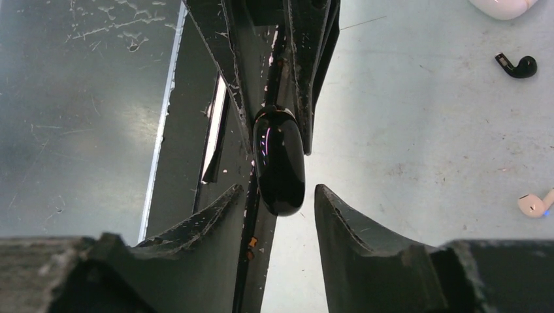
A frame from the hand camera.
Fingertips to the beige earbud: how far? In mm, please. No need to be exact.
210

